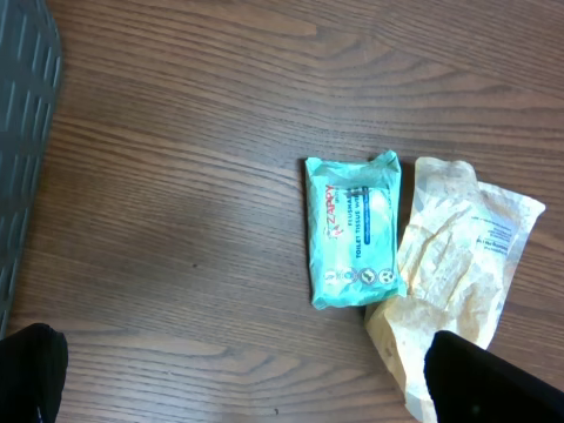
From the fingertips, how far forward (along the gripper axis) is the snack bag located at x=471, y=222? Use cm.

About 19.5 centimeters

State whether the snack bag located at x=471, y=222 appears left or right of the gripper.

Right

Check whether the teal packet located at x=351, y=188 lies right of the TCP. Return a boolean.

True

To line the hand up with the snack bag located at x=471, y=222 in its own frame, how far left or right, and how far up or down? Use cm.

18.1 centimeters right; 6.6 centimeters down

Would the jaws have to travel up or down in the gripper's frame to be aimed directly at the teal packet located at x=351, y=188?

Down

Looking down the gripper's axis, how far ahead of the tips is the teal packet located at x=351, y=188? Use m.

About 0.215 meters

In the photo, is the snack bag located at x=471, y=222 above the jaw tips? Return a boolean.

True

